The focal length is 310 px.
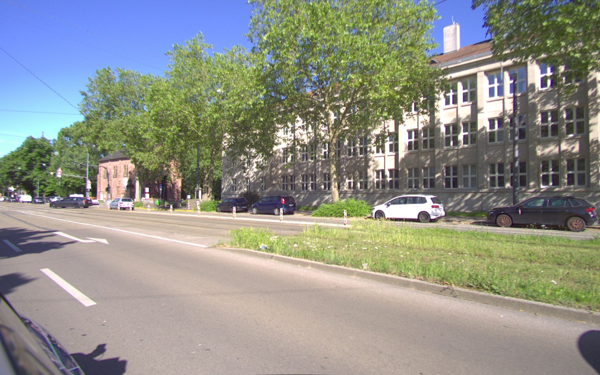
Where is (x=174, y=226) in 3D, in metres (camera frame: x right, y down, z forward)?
(-5.59, 1.80, 14.44)

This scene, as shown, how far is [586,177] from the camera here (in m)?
24.0

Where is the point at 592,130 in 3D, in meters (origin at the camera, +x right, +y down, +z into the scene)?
(19.69, -3.60, 20.64)

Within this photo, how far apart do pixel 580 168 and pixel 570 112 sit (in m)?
4.96

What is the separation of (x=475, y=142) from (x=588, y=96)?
7.32 meters

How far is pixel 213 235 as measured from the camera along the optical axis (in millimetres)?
10751

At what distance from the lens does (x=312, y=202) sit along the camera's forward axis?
119 ft

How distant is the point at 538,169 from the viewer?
74.2 ft

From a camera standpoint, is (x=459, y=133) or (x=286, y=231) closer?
(x=286, y=231)

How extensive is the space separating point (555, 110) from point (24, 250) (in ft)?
102

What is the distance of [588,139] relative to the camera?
20929mm

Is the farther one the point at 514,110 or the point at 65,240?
the point at 514,110

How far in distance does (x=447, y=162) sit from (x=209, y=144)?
22496 millimetres

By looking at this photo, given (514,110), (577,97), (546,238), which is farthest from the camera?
(514,110)

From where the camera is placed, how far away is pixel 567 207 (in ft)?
44.6

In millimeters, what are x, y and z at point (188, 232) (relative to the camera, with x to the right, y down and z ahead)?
(-3946, 1669, 11530)

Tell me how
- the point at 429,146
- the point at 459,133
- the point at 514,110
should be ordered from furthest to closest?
the point at 429,146 → the point at 459,133 → the point at 514,110

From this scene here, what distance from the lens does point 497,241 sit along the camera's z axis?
8.56 meters

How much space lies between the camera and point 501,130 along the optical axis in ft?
81.2

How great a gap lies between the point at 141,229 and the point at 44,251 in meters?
4.93

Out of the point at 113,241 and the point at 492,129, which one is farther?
the point at 492,129

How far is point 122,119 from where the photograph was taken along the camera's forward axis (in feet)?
137

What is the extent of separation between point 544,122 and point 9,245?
30.4 m
